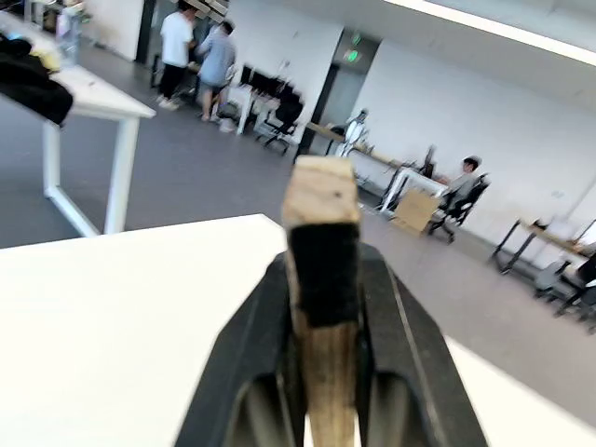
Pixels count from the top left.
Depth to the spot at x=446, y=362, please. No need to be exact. 6 cm.
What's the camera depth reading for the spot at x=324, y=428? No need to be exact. Roughly 8 cm from the viewpoint.
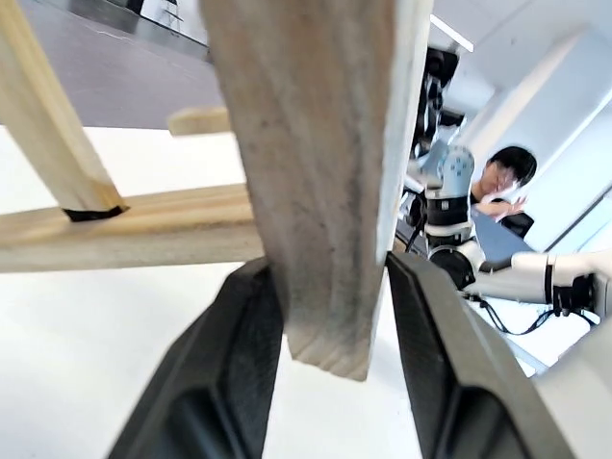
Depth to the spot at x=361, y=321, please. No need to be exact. 9 cm.
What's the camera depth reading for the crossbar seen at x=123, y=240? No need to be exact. Roughly 11 cm from the viewpoint.
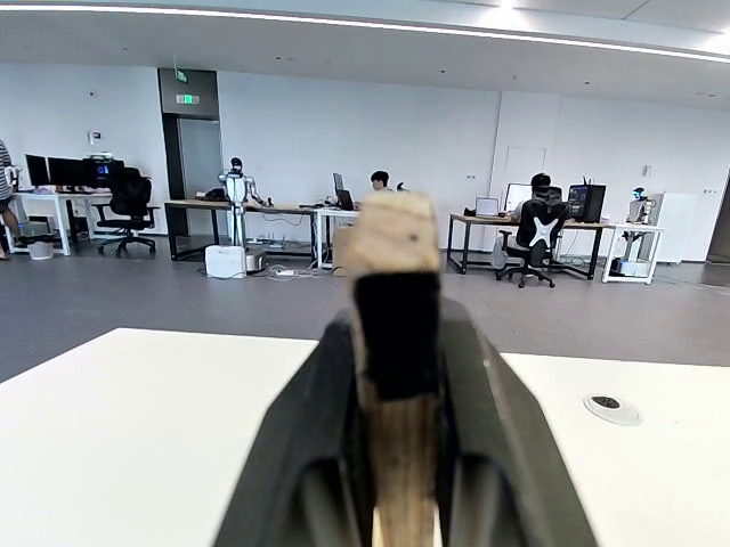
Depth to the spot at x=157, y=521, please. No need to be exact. 26 cm.
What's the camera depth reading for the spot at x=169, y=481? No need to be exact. Roughly 30 cm from the viewpoint.
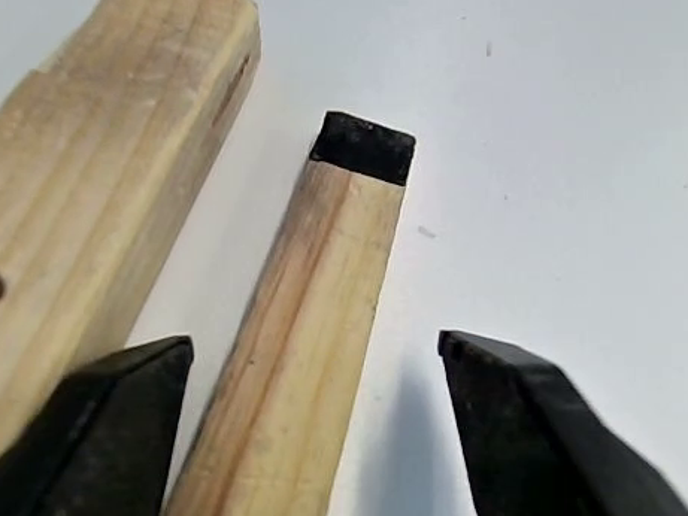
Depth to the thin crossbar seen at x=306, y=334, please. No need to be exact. 9 cm.
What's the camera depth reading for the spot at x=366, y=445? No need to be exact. Roughly 10 cm from the viewpoint.
